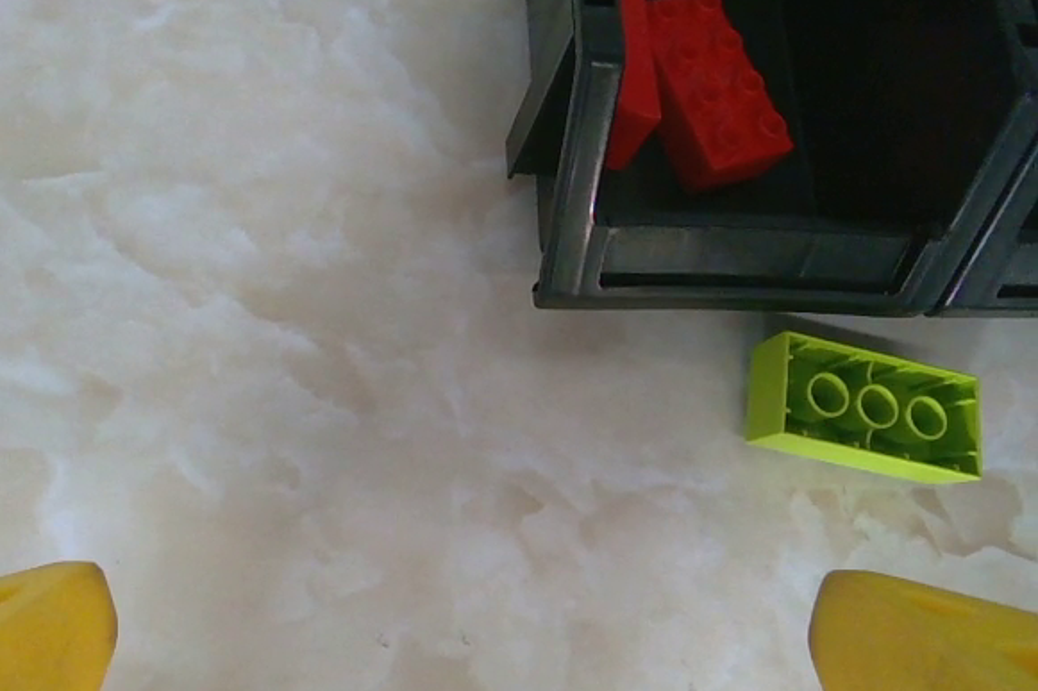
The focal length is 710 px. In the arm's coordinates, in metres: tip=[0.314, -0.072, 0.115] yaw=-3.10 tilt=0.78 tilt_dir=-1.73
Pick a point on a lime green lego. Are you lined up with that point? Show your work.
Lime green lego: pixel (865, 404)
Going straight down, the gripper lands at: (386, 584)
Error right in the picture ≈ 0.141 m
Error up in the picture ≈ 0.052 m
Picture right, in the arm's axes = (cos(yaw), sin(yaw)) = (cos(-3.10), sin(-3.10)) = (-0.999, -0.042)
Picture up, in the arm's axes = (-sin(yaw), cos(yaw)) = (0.042, -0.999)
Move = error right * picture right + error up * picture up = 0.141 * (-0.999, -0.042) + 0.052 * (0.042, -0.999) = (-0.139, -0.058) m
New position = tip + move = (0.314, -0.072) + (-0.139, -0.058) = (0.175, -0.130) m
Distance to move = sqrt((-0.139)^2 + (-0.058)^2) = 0.151 m
Lined up (within 0.02 m)? 0.151 >= 0.02, so no
